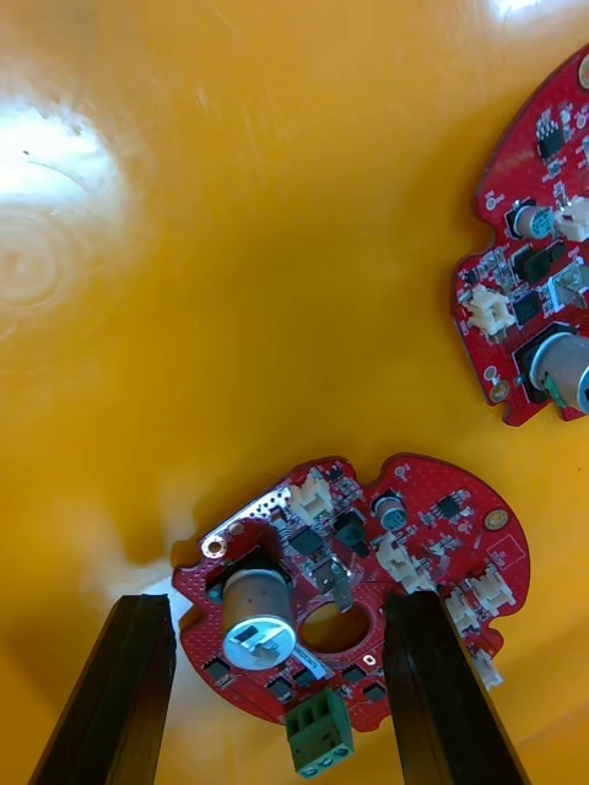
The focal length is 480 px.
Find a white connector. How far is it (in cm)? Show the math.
Location: (490, 312)
Endpoints: (470, 300), (511, 325)
Size in pixels = √((511 - 470)² + (325 - 300)²) = 48 px
Physical size ≈ 1.0 cm
Depth = focal length · physical size / size in pixels = 480 · 1.0 / 48 = 10.0 cm
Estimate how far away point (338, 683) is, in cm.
13.5
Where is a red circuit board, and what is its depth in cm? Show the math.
Location: (460, 548)
Endpoints: (203, 679), (499, 497)
Size in pixels = √((499 - 203)² + (679 - 497)²) = 347 px
Physical size ≈ 9.0 cm
Depth = focal length · physical size / size in pixels = 480 · 9.0 / 347 = 12.4 cm
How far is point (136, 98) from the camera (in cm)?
9.0
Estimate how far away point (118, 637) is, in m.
0.091
